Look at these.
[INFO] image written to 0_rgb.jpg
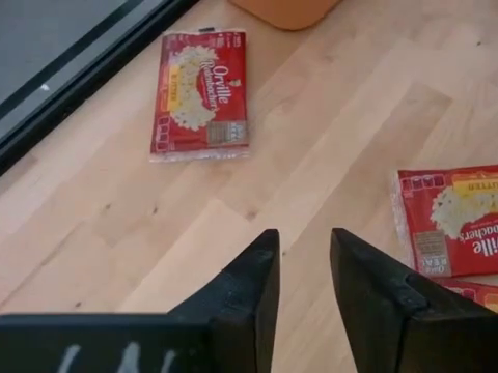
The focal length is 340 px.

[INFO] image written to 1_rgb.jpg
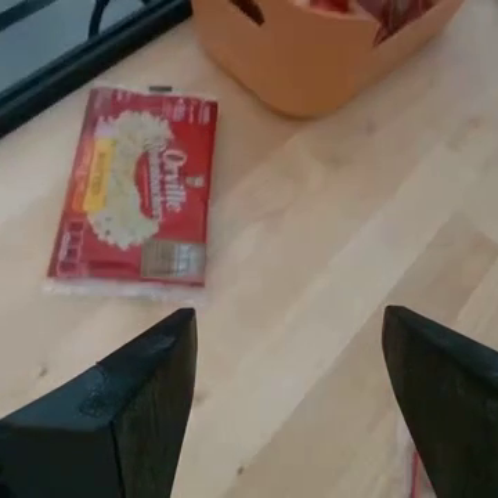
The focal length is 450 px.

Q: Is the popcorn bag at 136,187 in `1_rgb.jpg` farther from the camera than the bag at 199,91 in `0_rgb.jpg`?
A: no
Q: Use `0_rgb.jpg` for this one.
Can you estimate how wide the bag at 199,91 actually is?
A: approximately 10.2 cm
